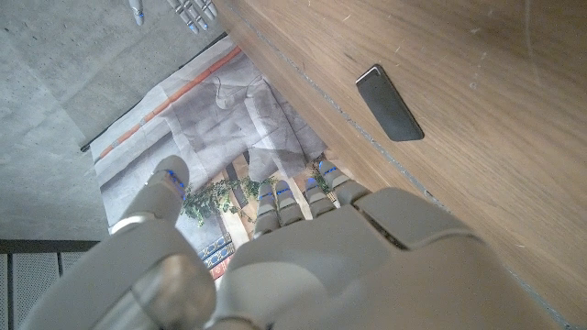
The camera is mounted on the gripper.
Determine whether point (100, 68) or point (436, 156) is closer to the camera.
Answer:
point (436, 156)
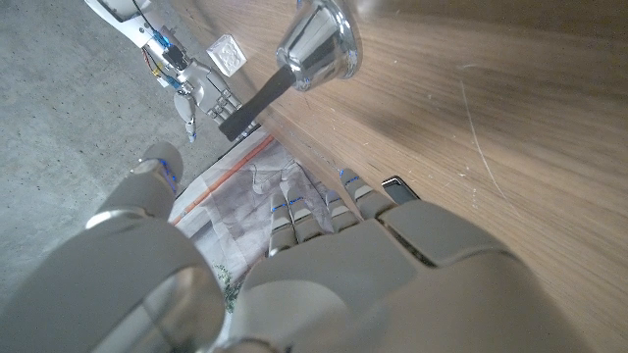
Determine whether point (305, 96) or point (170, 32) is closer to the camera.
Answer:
point (305, 96)
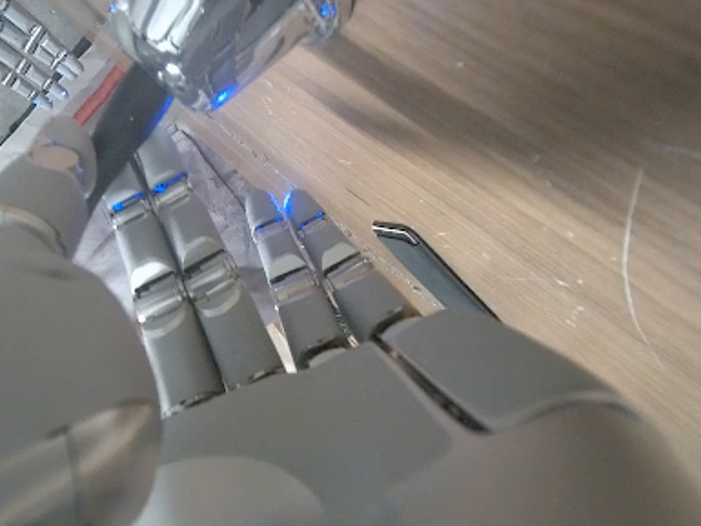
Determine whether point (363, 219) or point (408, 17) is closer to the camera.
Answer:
point (408, 17)
